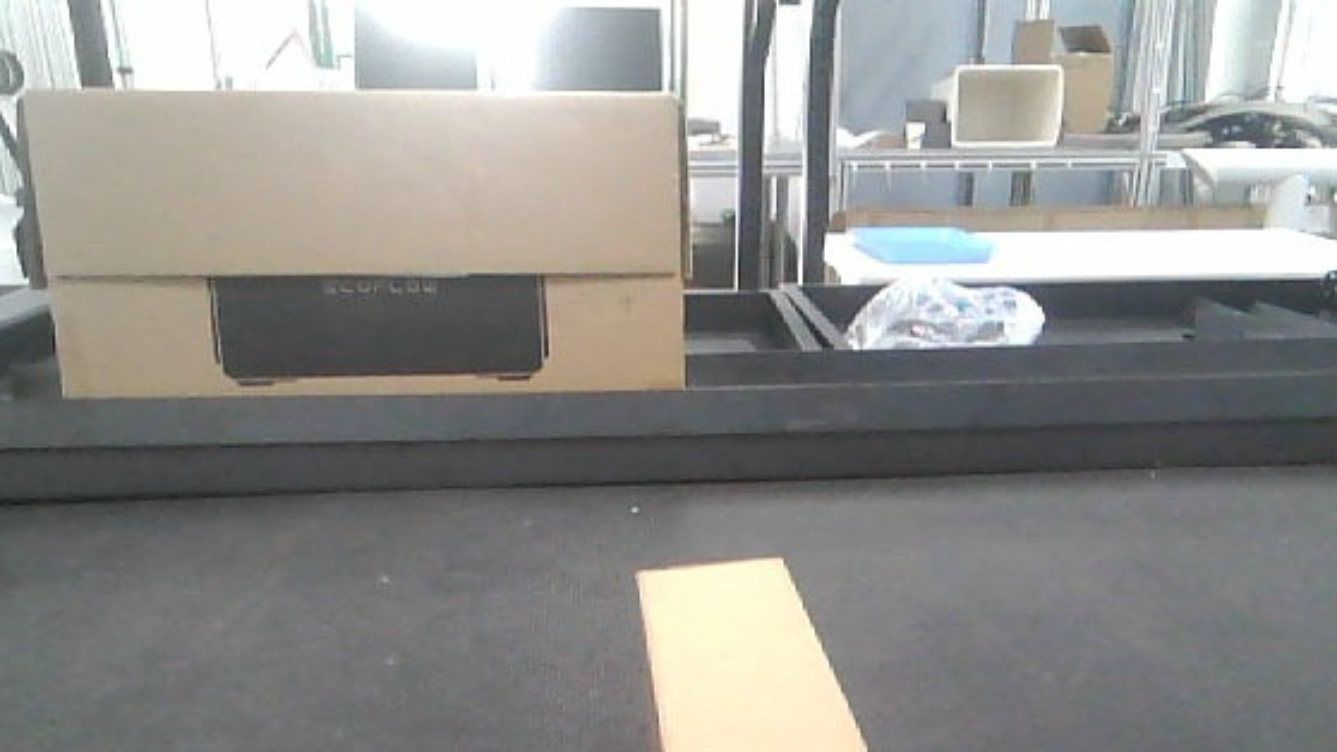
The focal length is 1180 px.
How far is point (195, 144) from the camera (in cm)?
84.6
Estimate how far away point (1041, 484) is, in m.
0.941
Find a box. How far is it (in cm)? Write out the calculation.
Location: (247, 240)
Endpoints: (44, 244), (684, 244)
Span in pixels = 684 - 44 = 640 px
Real span ≈ 46.6 cm
Depth = focal length × real span / span in pixels = 1180 × 46.6 / 640 = 85.9 cm
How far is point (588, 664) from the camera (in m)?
0.660
